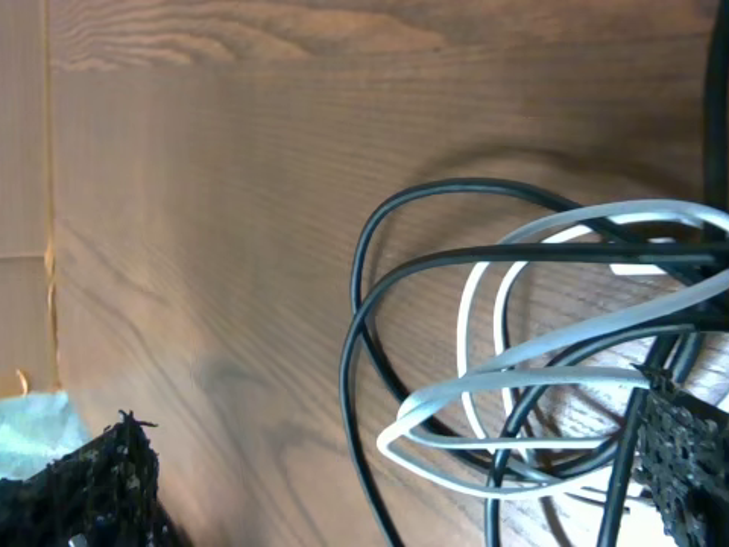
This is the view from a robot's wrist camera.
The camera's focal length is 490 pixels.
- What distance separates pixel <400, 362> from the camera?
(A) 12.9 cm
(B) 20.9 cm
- B
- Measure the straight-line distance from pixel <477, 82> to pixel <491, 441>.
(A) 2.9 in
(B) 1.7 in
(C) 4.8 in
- C
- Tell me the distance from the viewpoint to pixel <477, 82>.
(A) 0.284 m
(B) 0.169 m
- B
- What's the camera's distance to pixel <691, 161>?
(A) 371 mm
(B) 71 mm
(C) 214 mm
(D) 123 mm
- D
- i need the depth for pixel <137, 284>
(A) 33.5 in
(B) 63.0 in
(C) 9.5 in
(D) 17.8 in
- D
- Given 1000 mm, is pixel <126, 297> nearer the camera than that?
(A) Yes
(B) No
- A
